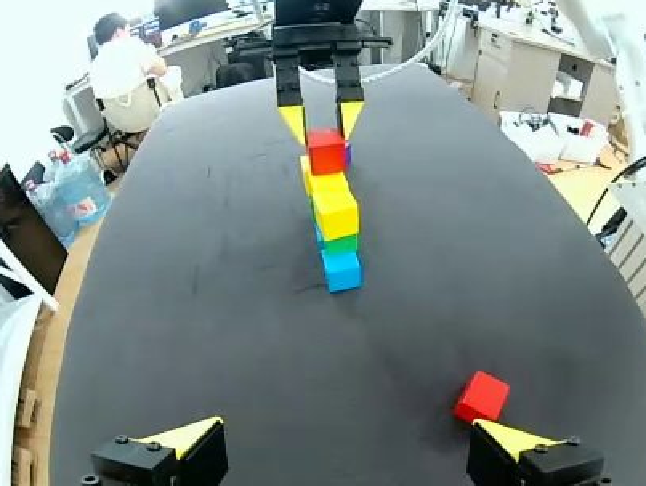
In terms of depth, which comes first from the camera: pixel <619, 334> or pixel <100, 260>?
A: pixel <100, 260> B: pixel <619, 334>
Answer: B
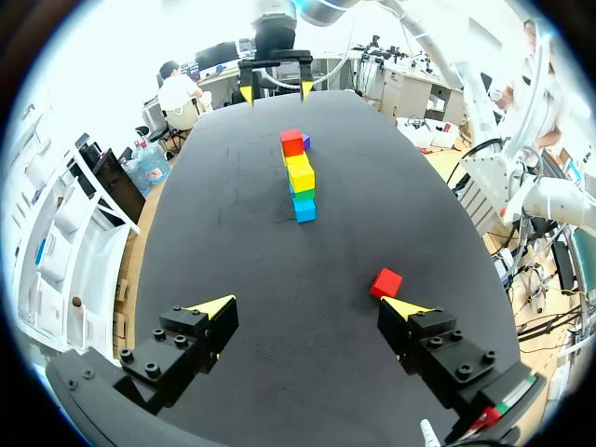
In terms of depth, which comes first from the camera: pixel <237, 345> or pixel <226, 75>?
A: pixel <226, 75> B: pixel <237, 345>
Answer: B
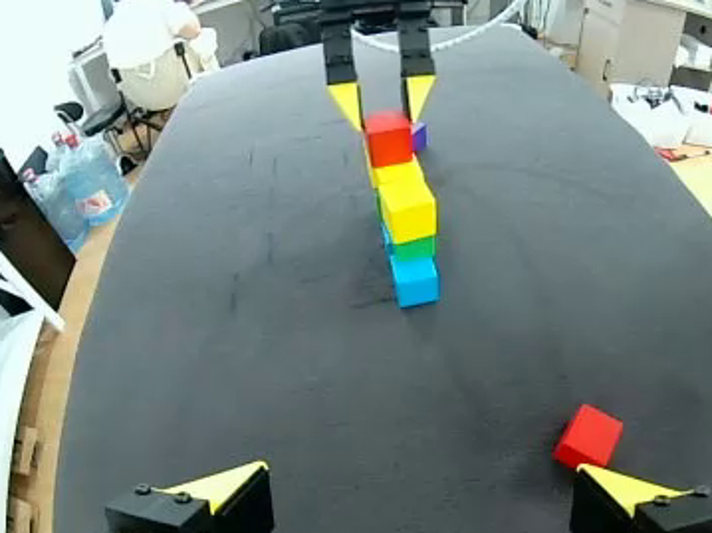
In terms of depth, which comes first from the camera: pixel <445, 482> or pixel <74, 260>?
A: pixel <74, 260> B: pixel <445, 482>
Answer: B
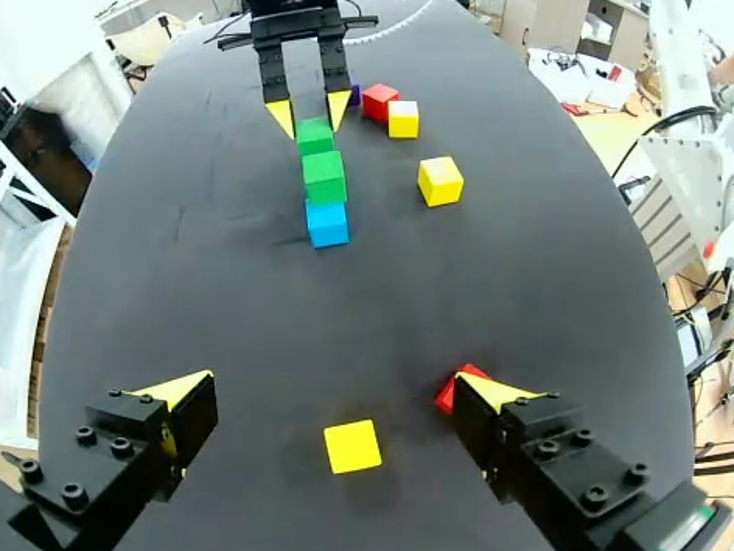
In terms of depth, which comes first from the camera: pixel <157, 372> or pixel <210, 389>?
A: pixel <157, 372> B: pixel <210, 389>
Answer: B
